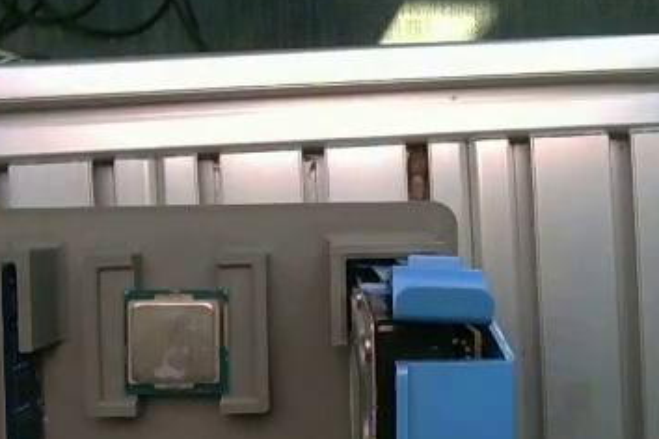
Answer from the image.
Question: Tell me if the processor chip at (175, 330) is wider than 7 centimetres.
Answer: no

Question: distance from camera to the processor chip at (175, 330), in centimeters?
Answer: 26.1 centimetres

